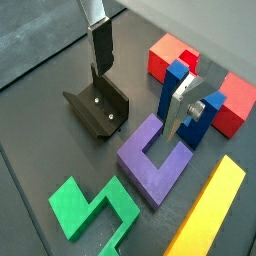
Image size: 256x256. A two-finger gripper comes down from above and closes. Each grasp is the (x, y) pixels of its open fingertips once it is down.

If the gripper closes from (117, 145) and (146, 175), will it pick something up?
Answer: No

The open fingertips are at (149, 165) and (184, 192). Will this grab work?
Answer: No

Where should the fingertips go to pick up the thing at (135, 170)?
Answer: [[160, 156], [173, 204]]

